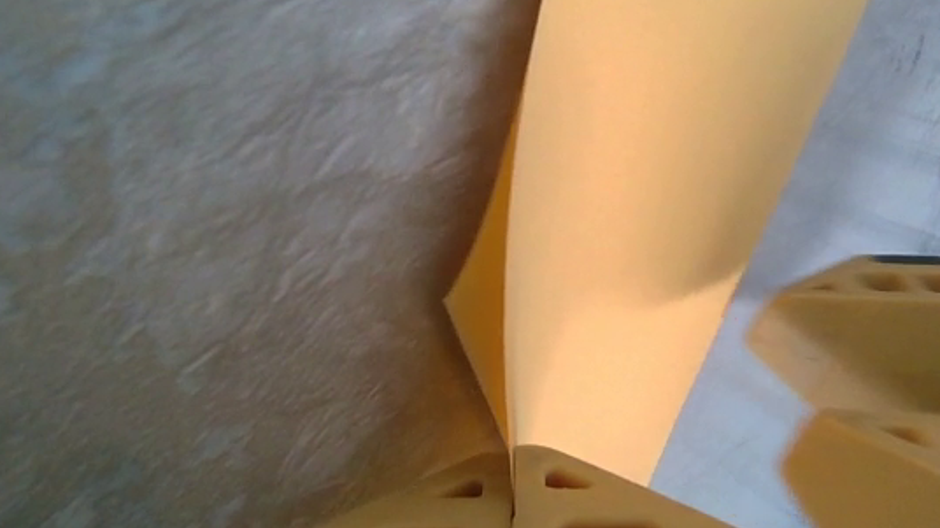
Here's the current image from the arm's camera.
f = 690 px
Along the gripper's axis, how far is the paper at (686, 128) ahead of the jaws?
Projected onto the approach axis, the distance from the fingertips to the paper at (686, 128) comes to 0.040m.

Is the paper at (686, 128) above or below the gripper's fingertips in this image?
In the image, the paper at (686, 128) is above the gripper's fingertips.

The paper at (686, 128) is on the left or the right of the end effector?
From the hand's current position, the paper at (686, 128) is to the right.

